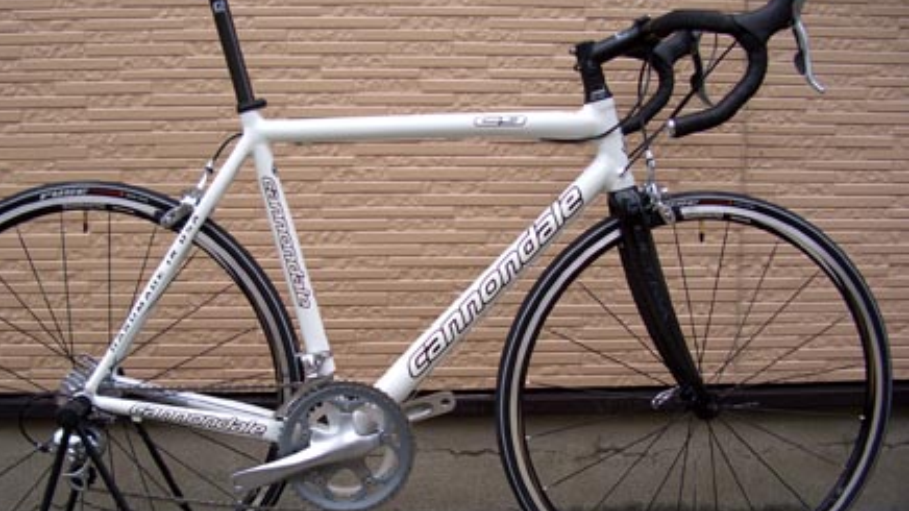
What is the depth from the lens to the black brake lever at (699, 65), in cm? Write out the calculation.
Opposite edges: (702, 32), (703, 104)
Actual size across the line of sight ≈ 12.7 cm
Apparent size = sqrt((703 - 702)^2 + (104 - 32)^2) = 72 px
Focal length ≈ 1050 px
Depth = focal length * actual size / apparent size = 1050 * 12.7 / 72 = 185.2 cm
